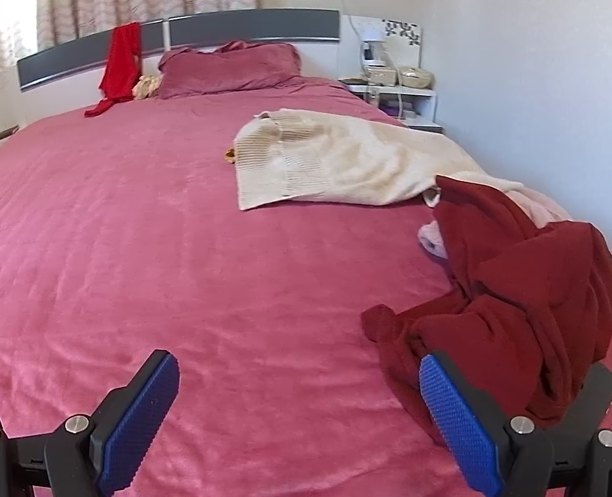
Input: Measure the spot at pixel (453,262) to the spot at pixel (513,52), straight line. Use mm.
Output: 1288 mm
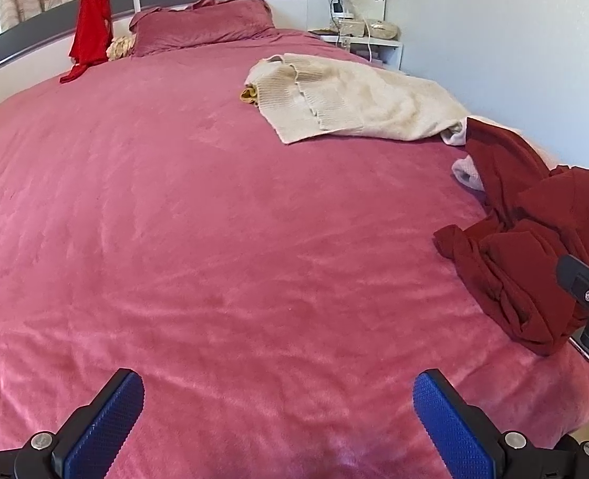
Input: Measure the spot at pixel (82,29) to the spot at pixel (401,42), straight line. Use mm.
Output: 1720 mm
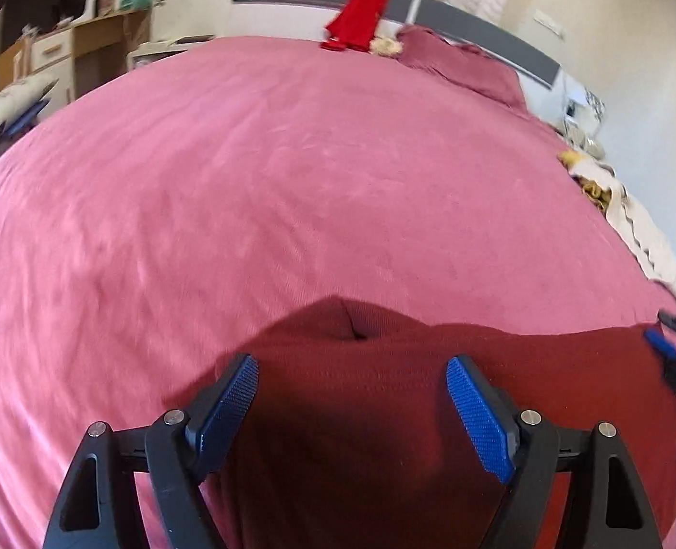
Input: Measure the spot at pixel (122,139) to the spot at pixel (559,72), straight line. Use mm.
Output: 2105 mm
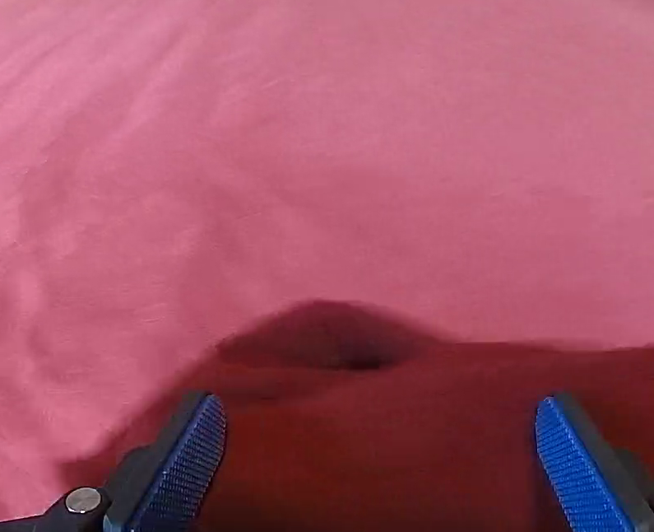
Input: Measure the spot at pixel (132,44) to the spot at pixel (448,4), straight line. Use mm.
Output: 347 mm
